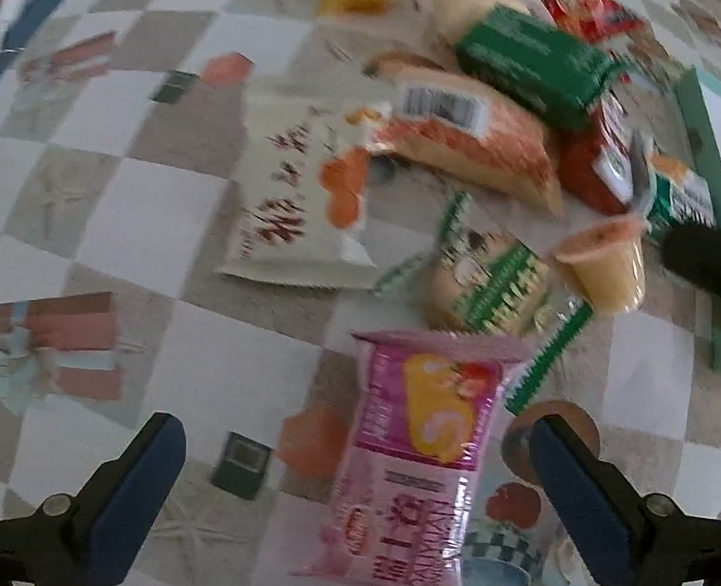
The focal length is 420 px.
Compute the depth of the surface at column 649, row 491 in camera coordinates. Answer in metres. Round it. Format: JSON Answer: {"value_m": 0.16}
Compute the depth of the surface at column 50, row 59 in camera coordinates. Answer in metres. Round it. Format: JSON Answer: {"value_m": 0.21}
Compute the depth of the surface at column 490, row 300 in camera coordinates. Answer in metres. Round it. Format: JSON Answer: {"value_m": 0.15}
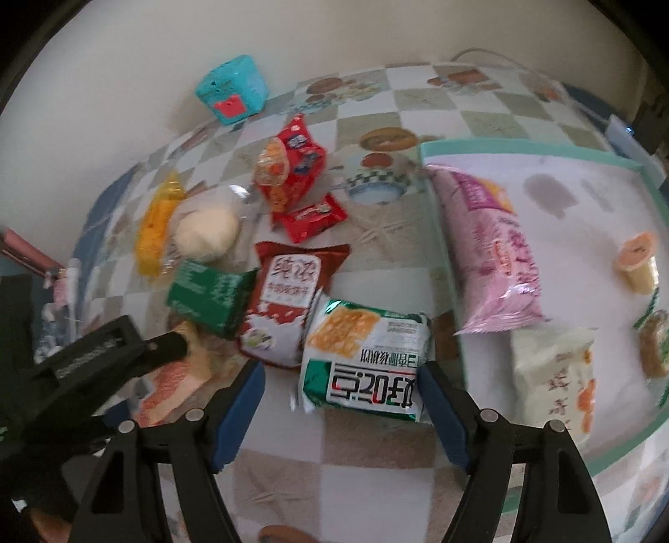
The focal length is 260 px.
Compute the depth of the surface at column 273, row 366 in camera coordinates. Answer in metres. Round it. Format: JSON Answer: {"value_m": 0.15}
Compute the depth of the surface at column 484, row 247 in camera coordinates. Answer in metres. Round it. Format: JSON Answer: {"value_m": 0.11}
Compute the depth of the surface at column 533, row 152 in camera coordinates. Answer in metres. Round it. Format: JSON Answer: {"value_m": 0.14}
